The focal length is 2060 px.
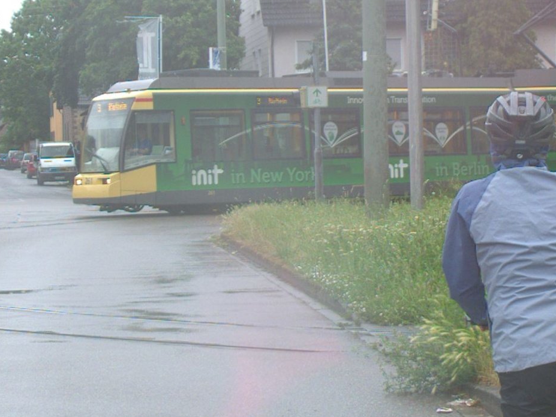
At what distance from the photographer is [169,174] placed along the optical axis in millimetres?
48585

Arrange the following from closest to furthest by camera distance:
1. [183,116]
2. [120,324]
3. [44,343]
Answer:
[44,343] < [120,324] < [183,116]

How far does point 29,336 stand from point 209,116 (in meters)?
32.8

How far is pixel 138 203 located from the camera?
4881 cm

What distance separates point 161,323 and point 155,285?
17.0ft

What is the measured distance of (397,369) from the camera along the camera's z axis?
12348 mm

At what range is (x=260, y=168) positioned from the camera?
164ft

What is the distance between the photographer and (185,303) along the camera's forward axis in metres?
19.7

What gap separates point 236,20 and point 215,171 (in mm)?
21248

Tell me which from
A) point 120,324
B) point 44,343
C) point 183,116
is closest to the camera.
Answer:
point 44,343

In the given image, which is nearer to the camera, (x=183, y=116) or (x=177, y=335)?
(x=177, y=335)

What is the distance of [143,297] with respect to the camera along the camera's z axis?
822 inches

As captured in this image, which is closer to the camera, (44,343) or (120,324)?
(44,343)

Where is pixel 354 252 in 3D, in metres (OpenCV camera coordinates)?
(0.82, 0.47, 22.18)

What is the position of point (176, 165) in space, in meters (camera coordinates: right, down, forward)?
(-2.42, -1.02, 48.67)

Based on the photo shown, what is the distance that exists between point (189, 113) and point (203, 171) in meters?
1.42

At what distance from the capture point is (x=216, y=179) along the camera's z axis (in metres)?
49.2

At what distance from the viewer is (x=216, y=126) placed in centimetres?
4896

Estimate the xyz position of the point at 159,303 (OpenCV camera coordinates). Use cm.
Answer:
(-113, 90, 1960)

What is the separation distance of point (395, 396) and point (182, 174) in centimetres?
3686

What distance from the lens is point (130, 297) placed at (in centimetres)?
2082

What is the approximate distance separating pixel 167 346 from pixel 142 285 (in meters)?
7.65
